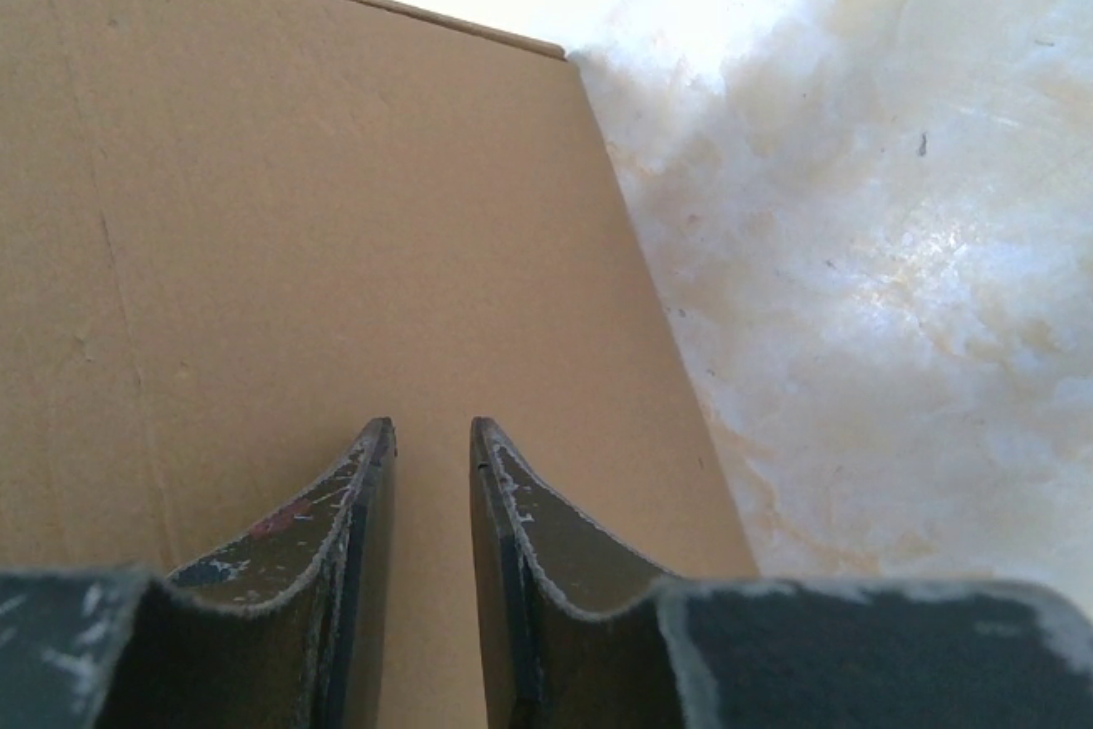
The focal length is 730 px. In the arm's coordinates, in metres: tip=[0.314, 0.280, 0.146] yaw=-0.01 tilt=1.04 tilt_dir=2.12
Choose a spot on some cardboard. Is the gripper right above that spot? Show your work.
Cardboard: at (183, 214)
Spot straight below the gripper: (676, 382)
Offset right in the image: about -0.039 m
Offset up in the image: about 0.045 m
Image right, in the arm's axes = (cos(yaw), sin(yaw)) = (cos(-0.01), sin(-0.01)) = (1.000, -0.010)
Image up, in the arm's axes = (-sin(yaw), cos(yaw)) = (0.010, 1.000)
Move = offset right * image right + offset up * image up = -0.039 * (1.000, -0.010) + 0.045 * (0.010, 1.000) = (-0.039, 0.045) m
New position = tip + move = (0.314, 0.280) + (-0.039, 0.045) = (0.275, 0.325) m
Length of the move = sqrt((-0.039)^2 + 0.045^2) = 0.060 m
Lined up (within 0.02 m)? 0.060 >= 0.02, so no
